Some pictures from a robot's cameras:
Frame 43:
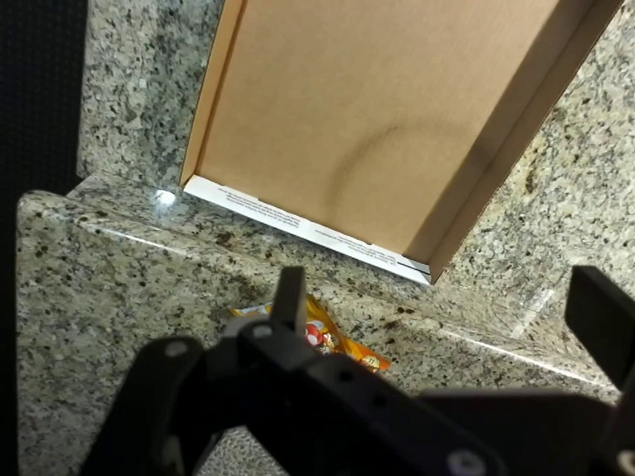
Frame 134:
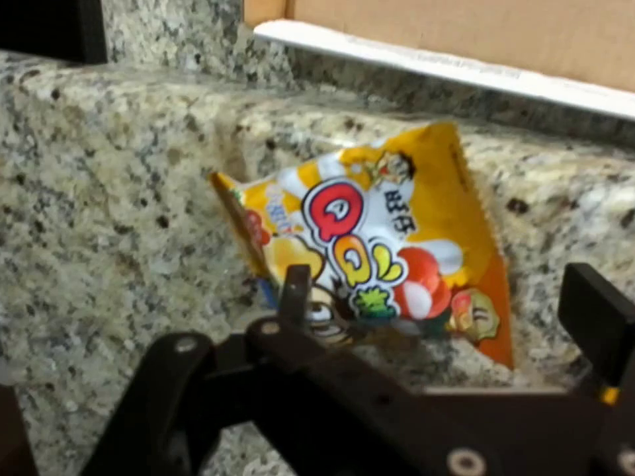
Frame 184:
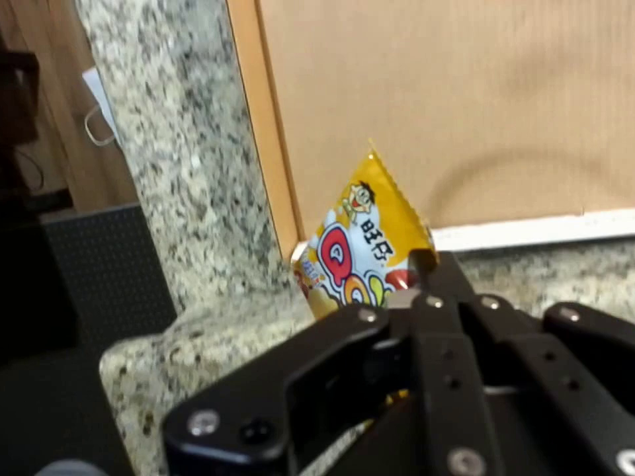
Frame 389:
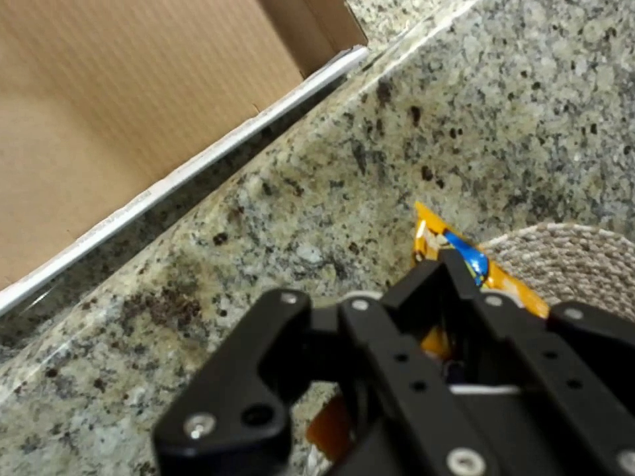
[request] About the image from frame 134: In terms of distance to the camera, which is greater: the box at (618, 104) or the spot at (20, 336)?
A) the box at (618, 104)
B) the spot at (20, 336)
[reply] B
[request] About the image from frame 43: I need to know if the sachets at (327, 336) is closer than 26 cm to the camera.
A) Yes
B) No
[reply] B
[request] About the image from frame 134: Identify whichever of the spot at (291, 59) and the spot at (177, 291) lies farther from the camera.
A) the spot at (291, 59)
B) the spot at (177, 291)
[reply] A
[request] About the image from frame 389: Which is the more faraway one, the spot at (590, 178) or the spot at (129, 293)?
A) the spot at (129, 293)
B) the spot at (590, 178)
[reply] B
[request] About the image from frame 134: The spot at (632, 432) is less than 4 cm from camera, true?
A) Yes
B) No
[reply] B
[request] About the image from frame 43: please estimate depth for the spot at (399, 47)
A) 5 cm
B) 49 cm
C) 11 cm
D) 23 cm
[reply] B
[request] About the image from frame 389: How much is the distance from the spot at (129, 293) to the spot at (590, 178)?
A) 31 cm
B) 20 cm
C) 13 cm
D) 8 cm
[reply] A
